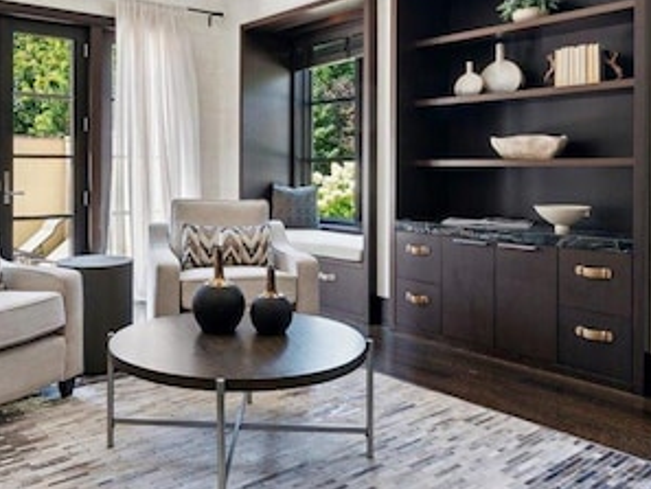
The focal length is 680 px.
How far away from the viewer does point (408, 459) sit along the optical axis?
2692 millimetres

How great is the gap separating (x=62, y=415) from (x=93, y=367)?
0.54m

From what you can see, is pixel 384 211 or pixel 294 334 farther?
pixel 384 211

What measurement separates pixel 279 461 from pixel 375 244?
2.37 metres

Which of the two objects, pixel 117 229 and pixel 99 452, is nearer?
pixel 99 452

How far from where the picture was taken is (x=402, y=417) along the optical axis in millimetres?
3117

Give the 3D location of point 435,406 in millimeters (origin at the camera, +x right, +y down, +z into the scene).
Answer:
(486, 724, 3277)

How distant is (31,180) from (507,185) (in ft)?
11.5

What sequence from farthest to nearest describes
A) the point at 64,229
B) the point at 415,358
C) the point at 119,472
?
the point at 64,229 > the point at 415,358 > the point at 119,472

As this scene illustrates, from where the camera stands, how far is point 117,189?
5411 mm

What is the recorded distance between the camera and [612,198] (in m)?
4.02

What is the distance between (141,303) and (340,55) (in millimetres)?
2615

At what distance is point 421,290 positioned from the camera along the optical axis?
4.47m

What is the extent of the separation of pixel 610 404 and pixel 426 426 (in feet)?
3.24

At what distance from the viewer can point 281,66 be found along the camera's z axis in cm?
603

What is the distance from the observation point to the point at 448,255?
4.28 metres

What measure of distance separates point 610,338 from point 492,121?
1.65m

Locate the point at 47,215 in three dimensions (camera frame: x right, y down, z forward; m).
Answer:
(-2.21, -0.23, 5.22)

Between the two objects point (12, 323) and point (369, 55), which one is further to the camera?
point (369, 55)

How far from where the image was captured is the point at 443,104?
437 cm

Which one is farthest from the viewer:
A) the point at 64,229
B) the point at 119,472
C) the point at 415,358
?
the point at 64,229

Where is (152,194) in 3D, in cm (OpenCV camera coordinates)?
(-146, -43, 559)

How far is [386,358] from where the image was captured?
13.3 feet
